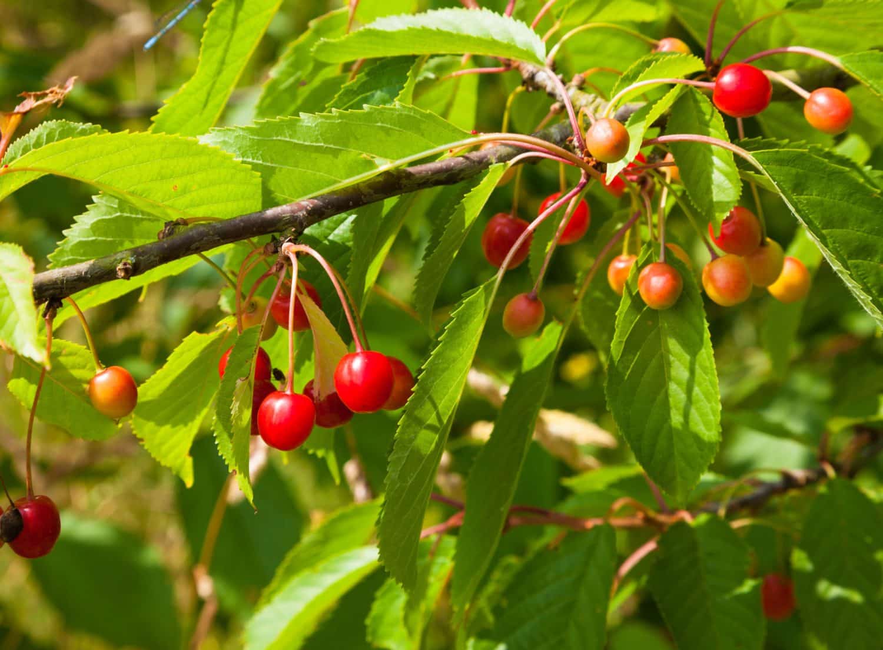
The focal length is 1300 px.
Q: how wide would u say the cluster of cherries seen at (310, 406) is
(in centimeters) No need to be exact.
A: 4
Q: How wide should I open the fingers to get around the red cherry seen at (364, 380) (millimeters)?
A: 12
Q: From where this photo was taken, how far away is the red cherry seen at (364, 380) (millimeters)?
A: 244
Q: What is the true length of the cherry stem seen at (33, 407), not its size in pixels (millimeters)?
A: 38
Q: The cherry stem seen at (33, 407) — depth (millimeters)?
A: 262
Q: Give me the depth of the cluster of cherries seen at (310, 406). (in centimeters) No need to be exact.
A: 24
